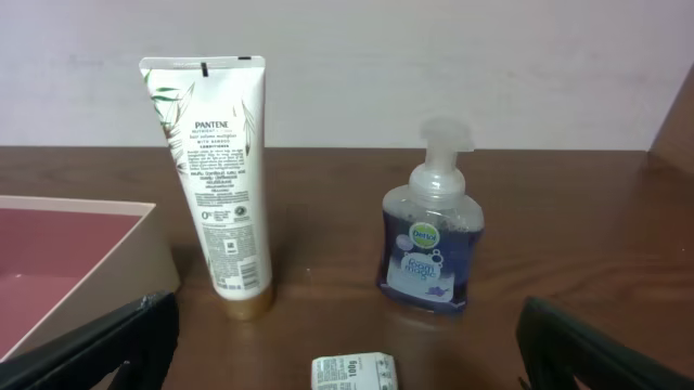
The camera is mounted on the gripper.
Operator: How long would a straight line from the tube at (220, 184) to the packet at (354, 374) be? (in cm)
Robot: 15.5
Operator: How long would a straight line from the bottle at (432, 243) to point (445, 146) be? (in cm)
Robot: 7.6
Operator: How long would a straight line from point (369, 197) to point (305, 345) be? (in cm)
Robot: 23.6
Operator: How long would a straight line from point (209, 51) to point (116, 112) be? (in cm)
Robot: 19.6
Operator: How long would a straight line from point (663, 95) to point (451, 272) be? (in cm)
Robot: 54.7
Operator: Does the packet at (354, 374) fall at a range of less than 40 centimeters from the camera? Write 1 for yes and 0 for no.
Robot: 1
